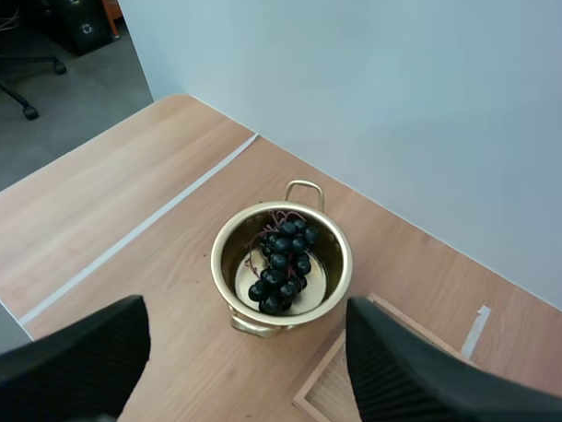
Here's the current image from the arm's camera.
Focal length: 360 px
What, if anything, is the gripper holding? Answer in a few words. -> Nothing at all
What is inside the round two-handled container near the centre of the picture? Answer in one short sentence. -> It is a bunch of dark grapes.
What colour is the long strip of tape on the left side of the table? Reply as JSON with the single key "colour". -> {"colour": "white"}
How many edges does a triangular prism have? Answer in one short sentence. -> A triangular prism has nine edges.
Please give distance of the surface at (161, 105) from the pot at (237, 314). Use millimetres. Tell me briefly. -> From the surface at (161, 105) to the pot at (237, 314) it is 482 mm.
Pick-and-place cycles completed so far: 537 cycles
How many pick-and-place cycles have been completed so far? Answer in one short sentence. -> So far, 537 cycles have been completed.
